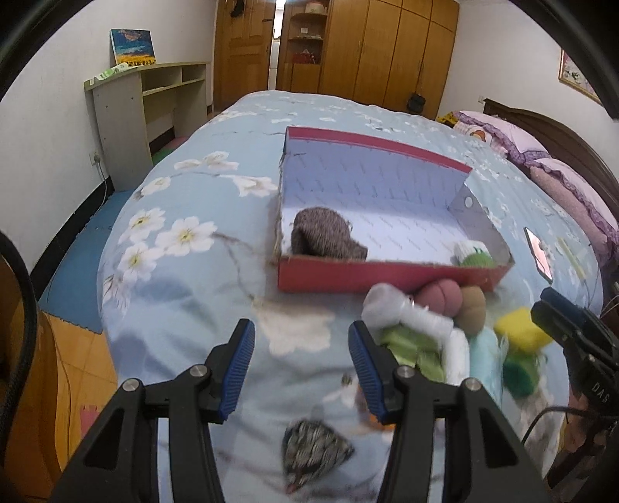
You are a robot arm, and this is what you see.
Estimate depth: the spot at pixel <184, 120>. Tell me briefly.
Its depth is about 172.3 cm.
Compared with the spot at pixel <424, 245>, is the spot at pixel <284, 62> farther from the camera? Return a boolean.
true
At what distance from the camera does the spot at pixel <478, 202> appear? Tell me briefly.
Depth: 26.3 cm.
